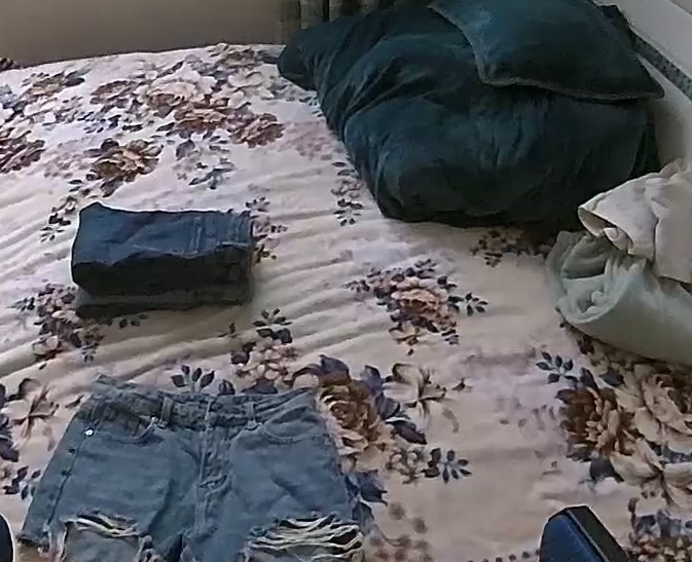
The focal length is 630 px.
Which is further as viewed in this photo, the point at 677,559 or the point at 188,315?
the point at 188,315

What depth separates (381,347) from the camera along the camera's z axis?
104.5 cm

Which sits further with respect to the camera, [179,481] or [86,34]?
[86,34]

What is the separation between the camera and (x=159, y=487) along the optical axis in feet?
2.65

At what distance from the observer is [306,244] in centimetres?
122.4

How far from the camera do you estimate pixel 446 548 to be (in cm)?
79.1

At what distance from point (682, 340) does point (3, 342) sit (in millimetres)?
1211

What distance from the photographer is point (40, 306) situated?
1040mm

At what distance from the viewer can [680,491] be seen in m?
0.87

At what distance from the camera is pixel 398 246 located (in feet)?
4.08

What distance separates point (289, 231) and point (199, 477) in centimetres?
56.5

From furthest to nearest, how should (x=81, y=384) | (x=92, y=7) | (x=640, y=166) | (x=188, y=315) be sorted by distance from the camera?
(x=92, y=7)
(x=640, y=166)
(x=188, y=315)
(x=81, y=384)

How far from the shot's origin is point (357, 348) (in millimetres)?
1040

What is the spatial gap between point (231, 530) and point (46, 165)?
1.02 metres

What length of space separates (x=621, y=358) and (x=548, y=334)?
0.478 feet

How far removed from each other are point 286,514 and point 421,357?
0.36 m

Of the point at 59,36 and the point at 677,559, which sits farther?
the point at 59,36

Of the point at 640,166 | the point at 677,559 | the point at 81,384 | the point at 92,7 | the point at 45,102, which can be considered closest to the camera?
the point at 677,559

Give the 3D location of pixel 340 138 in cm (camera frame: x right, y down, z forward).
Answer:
(-0.8, -33.7, 147.3)

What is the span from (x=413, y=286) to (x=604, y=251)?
38.4 centimetres

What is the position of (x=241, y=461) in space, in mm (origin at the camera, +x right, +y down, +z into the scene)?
(-145, 253, 855)

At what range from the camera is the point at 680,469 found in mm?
898

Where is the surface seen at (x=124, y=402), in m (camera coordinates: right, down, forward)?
(-0.332, 0.182, 0.903)
